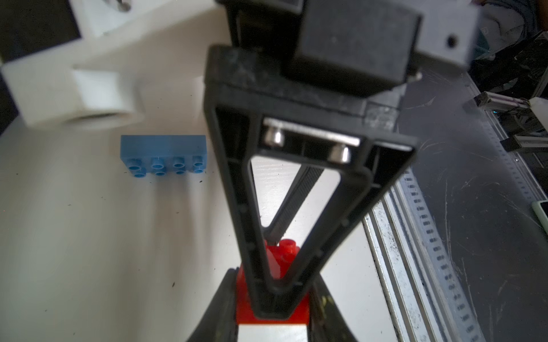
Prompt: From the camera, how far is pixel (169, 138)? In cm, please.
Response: Pixel (169, 138) sits about 16.3cm away.

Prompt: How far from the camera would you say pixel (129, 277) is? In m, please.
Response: I'd estimate 0.146m.

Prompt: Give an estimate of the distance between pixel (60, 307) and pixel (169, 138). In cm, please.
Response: They're about 12.9cm apart.

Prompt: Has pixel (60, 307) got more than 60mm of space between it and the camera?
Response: Yep

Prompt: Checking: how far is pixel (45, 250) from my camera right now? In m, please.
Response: About 0.135m from the camera.

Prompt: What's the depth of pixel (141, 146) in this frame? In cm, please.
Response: Estimated at 15.3cm.

